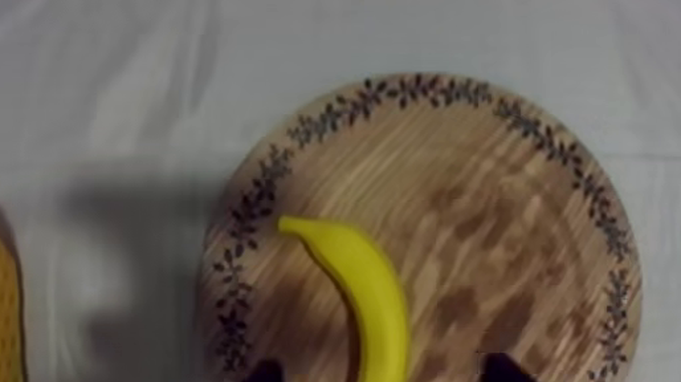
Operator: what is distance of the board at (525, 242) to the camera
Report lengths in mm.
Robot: 377
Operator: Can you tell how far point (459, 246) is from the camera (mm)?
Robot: 379
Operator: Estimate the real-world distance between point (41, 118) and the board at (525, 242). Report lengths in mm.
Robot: 407
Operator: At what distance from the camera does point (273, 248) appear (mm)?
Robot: 369
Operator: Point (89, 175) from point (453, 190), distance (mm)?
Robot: 287
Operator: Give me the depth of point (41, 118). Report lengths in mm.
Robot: 376
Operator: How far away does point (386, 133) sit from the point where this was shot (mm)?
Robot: 397
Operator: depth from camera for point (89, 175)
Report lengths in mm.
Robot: 372
